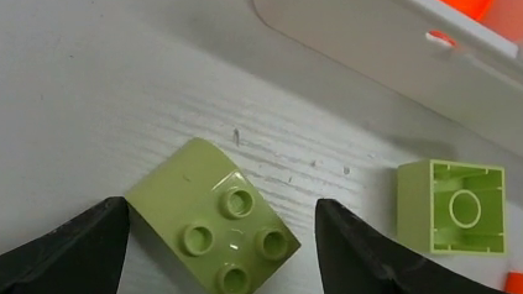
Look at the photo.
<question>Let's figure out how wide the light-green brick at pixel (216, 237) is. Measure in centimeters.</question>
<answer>roughly 3.1 centimetres</answer>
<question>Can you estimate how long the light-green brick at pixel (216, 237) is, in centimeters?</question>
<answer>roughly 4.9 centimetres</answer>
